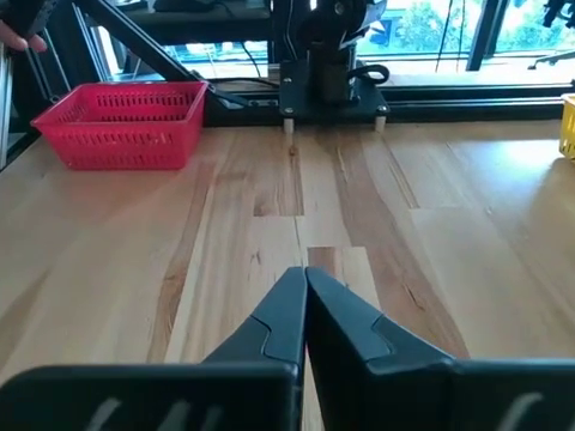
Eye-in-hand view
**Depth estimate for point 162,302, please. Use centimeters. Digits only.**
25.2

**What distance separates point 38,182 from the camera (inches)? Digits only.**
14.6

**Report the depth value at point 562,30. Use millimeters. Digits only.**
2980

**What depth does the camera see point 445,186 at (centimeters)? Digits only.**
36.0

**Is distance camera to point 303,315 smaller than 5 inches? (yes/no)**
Yes

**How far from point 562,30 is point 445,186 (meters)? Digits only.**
3.521

